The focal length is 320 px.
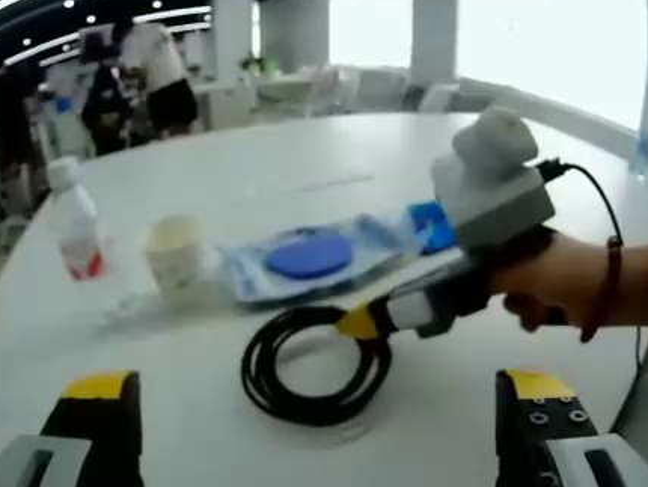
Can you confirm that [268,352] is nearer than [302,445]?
No

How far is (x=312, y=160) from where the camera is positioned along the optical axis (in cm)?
71.7

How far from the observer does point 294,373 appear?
25.3cm

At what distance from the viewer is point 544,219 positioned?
151mm

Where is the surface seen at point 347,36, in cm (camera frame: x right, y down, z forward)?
(33.8, -283.1, 374.5)

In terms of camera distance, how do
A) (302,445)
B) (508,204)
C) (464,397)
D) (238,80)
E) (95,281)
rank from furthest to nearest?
(238,80) > (95,281) > (464,397) > (302,445) > (508,204)

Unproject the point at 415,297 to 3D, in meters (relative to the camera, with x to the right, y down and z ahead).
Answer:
(0.054, 0.032, 0.181)

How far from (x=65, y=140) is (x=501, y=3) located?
5.293 meters

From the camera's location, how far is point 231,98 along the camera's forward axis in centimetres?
279.5

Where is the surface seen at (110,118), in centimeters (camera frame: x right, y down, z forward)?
(-162.7, -95.5, 191.9)

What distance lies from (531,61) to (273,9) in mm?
5314

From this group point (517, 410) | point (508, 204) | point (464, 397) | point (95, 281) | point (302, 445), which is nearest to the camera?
point (517, 410)

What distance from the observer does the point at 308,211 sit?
49.9cm

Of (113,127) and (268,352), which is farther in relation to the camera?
(113,127)

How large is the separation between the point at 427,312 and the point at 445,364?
0.371 feet

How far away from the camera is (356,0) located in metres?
3.313

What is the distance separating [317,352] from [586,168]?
1173mm

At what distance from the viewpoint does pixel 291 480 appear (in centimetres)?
17.3

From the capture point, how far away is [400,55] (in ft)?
10.162

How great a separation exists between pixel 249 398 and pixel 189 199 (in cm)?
41.8

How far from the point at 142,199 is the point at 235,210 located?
0.216m

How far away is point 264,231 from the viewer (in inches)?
17.68

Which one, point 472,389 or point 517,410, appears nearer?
point 517,410
